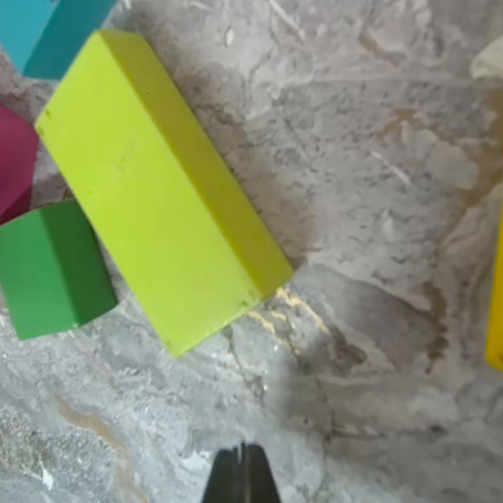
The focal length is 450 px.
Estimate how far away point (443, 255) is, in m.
0.081
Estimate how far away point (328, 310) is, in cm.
9.5
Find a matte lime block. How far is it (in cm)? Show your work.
Location: (190, 243)
Edges: (73, 63), (235, 317)
Size in the image = √((235 - 73)² + (317 - 63)²) = 301 px
True size ≈ 6.0 cm
Depth = focal length · true size / size in the image = 450 · 6.0 / 301 = 9.0 cm
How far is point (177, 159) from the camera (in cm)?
8.8
